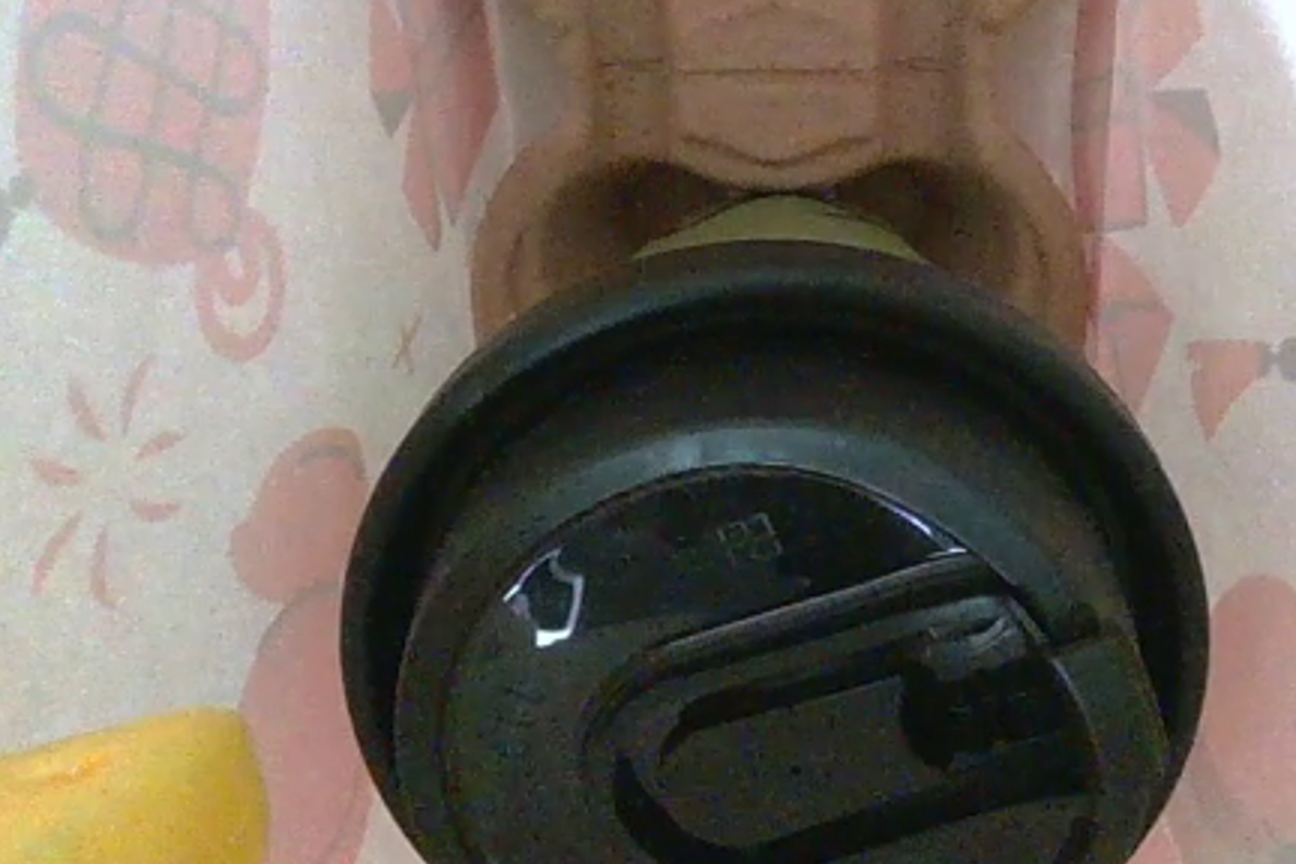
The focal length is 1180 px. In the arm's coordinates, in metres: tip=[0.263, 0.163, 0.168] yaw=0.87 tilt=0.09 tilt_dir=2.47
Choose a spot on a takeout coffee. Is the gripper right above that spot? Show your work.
Takeout coffee: pixel (775, 640)
Spot straight below the gripper: (805, 684)
Gap right in the image ≈ -0.003 m
Gap up in the image ≈ 0.005 m
Image right, in the arm's axes = (cos(yaw), sin(yaw)) = (cos(0.87), sin(0.87)) = (0.645, 0.764)
Image up, in the arm's axes = (-sin(yaw), cos(yaw)) = (-0.764, 0.645)
Move = gap right × image right + gap up × image up = -0.003 × (0.645, 0.764) + 0.005 × (-0.764, 0.645) = (-0.006, 0.001) m
Target = tip + move = (0.263, 0.163) + (-0.006, 0.001) = (0.257, 0.164) m
Length of the move = √((-0.006)² + 0.001²) = 0.006 m
Lined up (within 0.02 m)? 0.006 < 0.02, so yes
